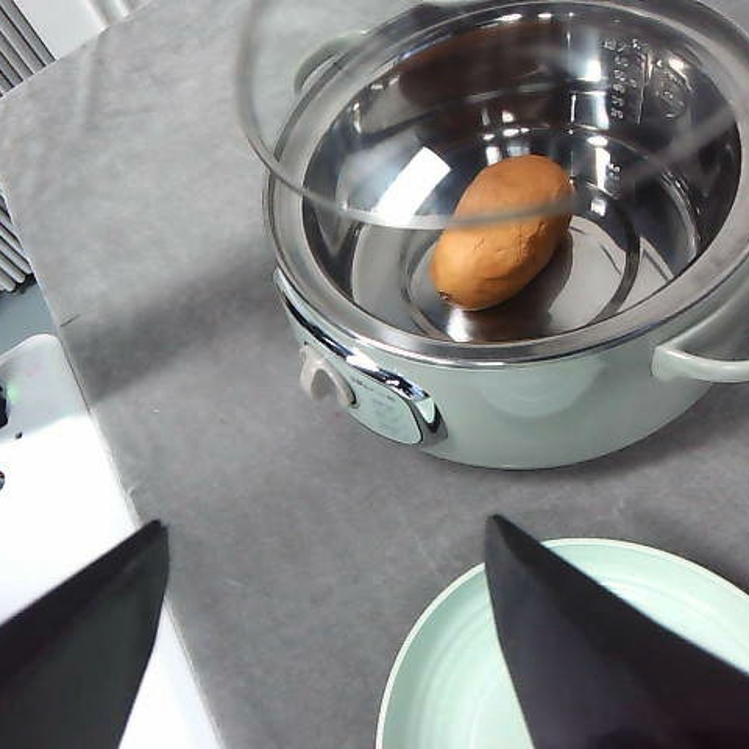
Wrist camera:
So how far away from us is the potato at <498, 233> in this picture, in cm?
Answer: The estimated depth of the potato at <498, 233> from the camera is 35.5cm.
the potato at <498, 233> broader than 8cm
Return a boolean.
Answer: False
